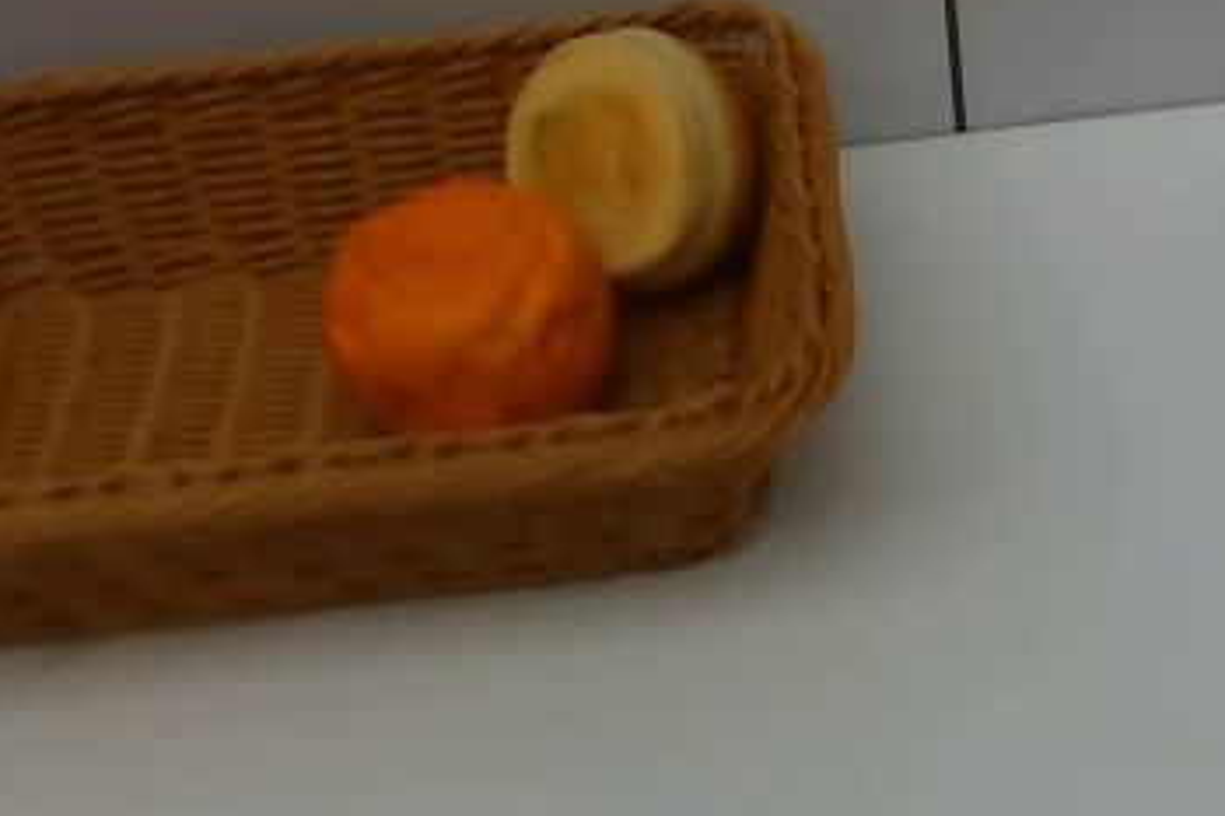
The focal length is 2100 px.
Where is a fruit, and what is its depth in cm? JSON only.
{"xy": [467, 299], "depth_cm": 52.8}
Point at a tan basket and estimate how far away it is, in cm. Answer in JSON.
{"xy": [85, 422], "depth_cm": 59.1}
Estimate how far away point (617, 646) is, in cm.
53.1
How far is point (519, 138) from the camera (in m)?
0.58
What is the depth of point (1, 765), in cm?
51.8
